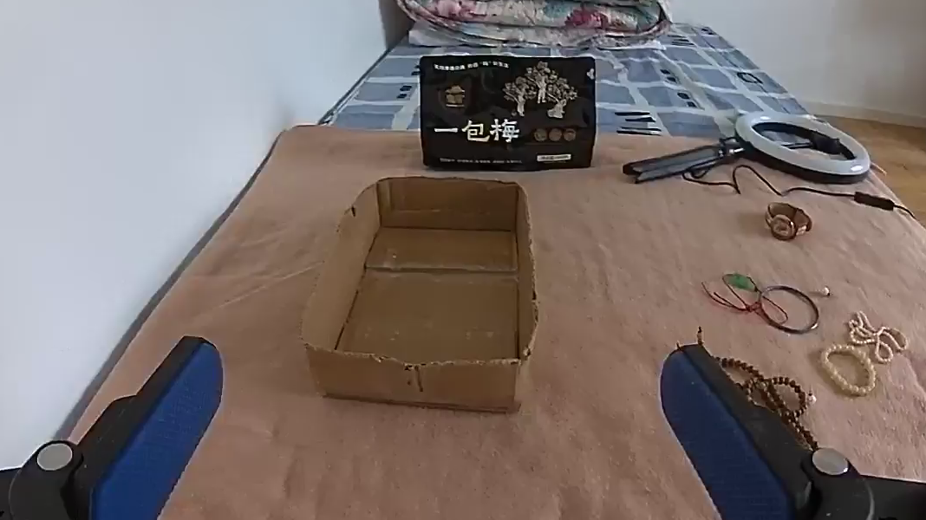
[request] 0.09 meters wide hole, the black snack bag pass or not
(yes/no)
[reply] no
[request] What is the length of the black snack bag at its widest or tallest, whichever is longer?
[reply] approx. 0.232 meters
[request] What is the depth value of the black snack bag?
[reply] approx. 0.689 meters
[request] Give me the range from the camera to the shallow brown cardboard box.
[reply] approx. 0.484 meters
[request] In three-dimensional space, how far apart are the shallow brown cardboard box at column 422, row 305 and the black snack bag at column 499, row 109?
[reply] approx. 0.310 meters
